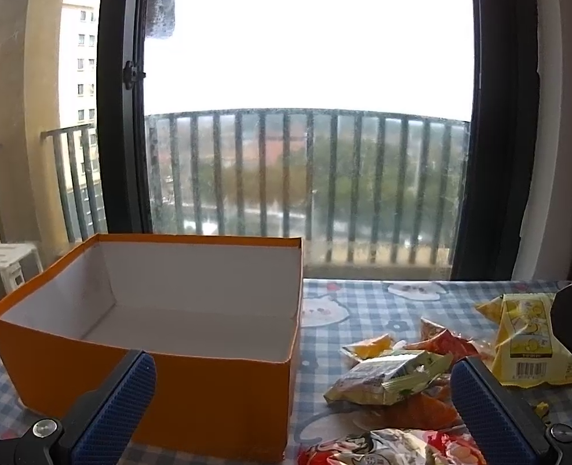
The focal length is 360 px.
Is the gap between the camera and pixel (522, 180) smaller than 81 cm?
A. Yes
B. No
A. Yes
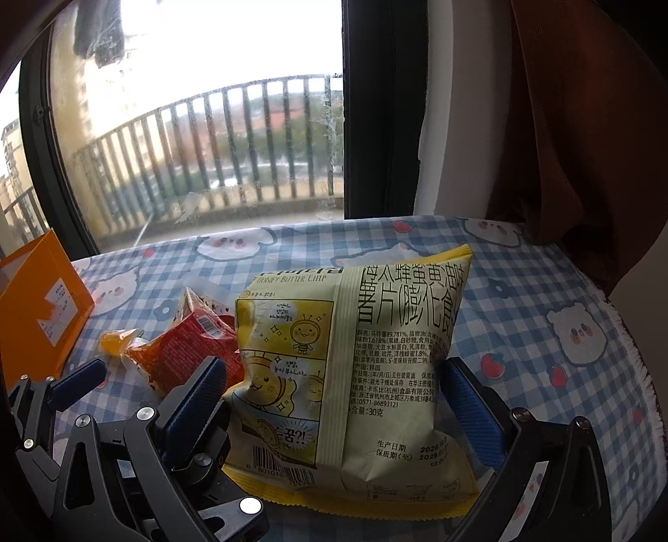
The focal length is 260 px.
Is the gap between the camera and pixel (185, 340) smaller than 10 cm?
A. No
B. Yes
A. No
